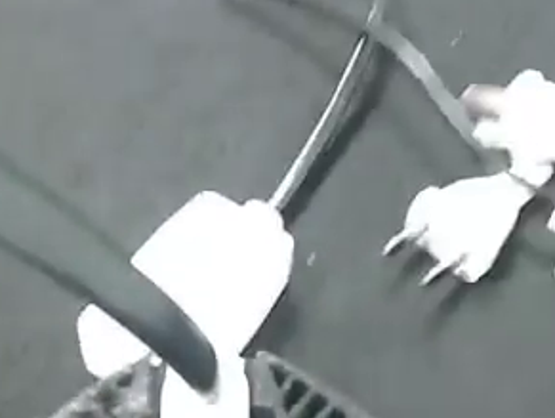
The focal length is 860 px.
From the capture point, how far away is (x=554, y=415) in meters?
0.19

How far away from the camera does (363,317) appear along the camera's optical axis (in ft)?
0.68

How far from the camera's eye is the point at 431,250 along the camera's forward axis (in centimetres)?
20.9

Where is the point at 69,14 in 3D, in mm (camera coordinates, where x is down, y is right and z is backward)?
(-58, -62, -264)

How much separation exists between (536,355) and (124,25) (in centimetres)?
15.0

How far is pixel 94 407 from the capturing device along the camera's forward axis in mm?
113

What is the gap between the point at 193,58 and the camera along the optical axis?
254 millimetres

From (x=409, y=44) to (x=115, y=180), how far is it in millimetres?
92

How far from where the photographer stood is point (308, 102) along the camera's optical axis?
0.24m

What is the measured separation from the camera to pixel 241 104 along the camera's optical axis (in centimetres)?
24.4

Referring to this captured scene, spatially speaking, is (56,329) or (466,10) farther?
(466,10)

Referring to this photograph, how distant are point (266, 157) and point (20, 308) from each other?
0.246 feet

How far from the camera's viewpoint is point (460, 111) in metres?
0.24

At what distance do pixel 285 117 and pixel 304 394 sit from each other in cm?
13.0

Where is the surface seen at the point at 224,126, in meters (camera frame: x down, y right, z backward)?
(-0.022, -0.015, -0.240)

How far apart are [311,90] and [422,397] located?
9.5cm

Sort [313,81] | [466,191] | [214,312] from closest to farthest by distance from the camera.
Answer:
[214,312] < [466,191] < [313,81]

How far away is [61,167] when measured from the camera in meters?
0.23

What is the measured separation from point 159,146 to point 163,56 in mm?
33

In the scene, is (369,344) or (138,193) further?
(138,193)

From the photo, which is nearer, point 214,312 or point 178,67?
point 214,312

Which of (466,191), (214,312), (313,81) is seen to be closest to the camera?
(214,312)

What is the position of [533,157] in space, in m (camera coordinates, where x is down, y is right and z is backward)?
(-0.013, 0.066, -0.227)
